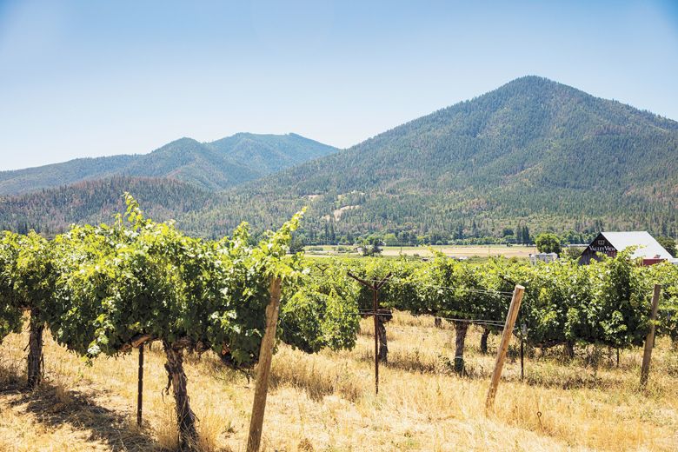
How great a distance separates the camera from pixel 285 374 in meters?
11.9

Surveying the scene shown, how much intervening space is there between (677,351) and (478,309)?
9.41 metres

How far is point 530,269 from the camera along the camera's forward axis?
15.8 m

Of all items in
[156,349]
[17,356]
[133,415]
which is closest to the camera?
[133,415]

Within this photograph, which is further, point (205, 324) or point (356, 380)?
point (356, 380)

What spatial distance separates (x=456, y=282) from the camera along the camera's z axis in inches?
583

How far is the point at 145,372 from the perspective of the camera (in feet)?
38.0

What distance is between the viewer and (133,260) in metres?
6.64

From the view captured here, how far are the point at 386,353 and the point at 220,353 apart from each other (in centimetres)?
1013

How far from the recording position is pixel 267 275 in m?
6.36

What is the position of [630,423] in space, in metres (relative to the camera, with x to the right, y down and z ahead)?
(6.03, 4.09, 8.60)

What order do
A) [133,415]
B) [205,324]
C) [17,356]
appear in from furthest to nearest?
[17,356] > [133,415] > [205,324]

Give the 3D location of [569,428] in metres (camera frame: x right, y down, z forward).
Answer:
(4.36, 3.84, 7.86)

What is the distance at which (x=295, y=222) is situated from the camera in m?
6.04

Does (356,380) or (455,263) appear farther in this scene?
(455,263)

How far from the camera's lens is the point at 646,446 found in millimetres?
7375

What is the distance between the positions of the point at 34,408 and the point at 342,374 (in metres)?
7.18

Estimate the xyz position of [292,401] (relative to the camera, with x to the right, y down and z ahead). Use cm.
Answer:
(-110, 413, 980)

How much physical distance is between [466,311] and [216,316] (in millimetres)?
10533

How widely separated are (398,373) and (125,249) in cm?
954

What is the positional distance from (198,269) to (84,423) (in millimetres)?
4087

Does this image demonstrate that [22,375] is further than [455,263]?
No

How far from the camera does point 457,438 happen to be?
7258mm
